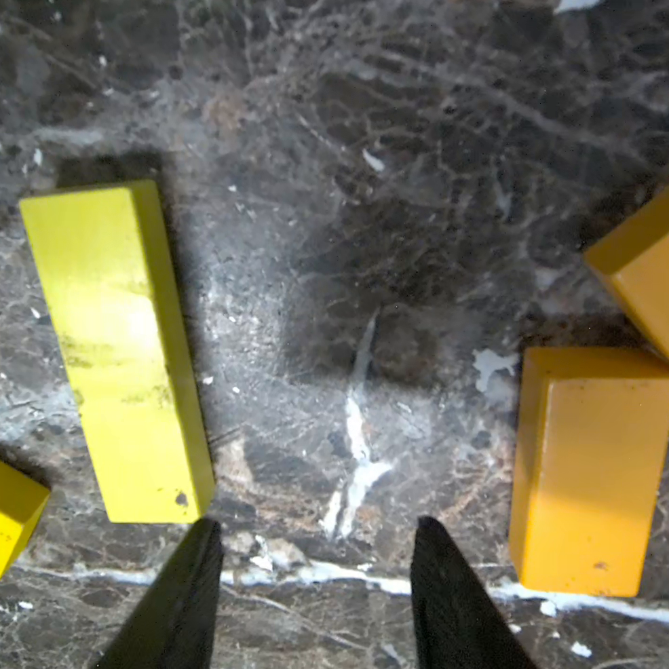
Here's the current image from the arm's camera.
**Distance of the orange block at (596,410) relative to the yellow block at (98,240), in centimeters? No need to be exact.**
Around 12 cm

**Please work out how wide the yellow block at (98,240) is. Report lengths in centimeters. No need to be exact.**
Around 3 cm

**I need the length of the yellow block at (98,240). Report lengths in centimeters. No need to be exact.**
Around 9 cm

